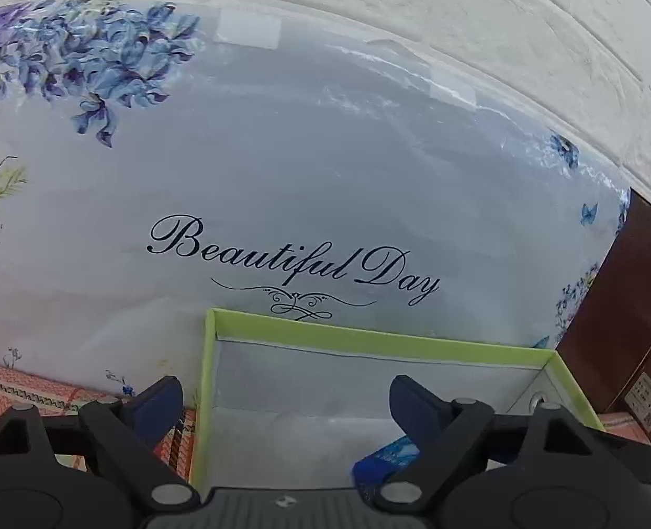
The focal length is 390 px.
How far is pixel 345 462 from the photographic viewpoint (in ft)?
0.814

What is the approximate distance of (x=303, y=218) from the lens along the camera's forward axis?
20.5 cm

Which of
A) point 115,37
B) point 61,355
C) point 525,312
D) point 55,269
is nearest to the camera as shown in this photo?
point 115,37

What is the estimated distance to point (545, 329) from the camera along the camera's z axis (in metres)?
0.283

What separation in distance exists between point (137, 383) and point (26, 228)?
0.137 meters

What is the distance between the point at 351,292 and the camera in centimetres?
23.3

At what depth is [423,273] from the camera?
0.235m

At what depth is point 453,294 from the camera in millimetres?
247

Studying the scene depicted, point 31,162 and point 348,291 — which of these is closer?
point 31,162

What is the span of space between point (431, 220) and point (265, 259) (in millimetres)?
97

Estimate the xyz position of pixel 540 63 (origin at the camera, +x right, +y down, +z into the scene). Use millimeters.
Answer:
(144, -132, 202)

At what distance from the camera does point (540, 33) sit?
19.2 cm

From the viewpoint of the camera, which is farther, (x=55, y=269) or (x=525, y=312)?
(x=525, y=312)

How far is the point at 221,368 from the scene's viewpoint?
0.763ft

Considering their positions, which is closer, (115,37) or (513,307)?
(115,37)

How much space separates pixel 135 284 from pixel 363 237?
0.134 m

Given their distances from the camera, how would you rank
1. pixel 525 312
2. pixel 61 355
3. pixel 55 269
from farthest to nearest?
pixel 525 312
pixel 61 355
pixel 55 269

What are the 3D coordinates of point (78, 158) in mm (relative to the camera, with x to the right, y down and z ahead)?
(-124, -56, 164)

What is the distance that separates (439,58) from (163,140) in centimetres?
15.8

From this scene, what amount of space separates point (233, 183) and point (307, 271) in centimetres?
6.6

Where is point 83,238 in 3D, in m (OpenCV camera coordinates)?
(-0.133, -0.016, 0.186)

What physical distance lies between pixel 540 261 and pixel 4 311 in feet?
1.234

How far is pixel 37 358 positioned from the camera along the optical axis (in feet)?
0.737
